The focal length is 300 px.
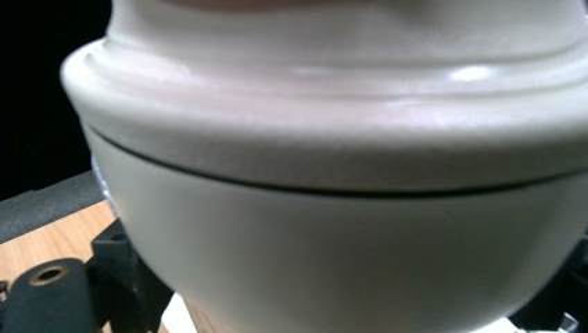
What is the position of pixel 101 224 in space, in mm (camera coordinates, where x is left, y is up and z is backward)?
(305, -91, -478)

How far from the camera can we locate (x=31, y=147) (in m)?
1.20

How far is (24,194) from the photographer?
4.312 feet

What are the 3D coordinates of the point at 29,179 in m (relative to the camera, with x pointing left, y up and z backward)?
(1.105, -0.052, -1.255)

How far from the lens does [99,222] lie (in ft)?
1.57

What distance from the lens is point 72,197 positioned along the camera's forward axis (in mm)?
1342

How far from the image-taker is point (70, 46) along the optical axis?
3.665ft

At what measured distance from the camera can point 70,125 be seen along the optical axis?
4.101 ft

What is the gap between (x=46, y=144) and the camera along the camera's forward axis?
4.034 ft

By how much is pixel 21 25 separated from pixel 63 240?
0.99 m

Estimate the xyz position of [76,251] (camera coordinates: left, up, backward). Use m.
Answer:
(0.314, -0.123, -0.434)

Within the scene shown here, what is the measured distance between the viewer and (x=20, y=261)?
1.367 ft

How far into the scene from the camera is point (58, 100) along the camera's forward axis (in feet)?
3.87
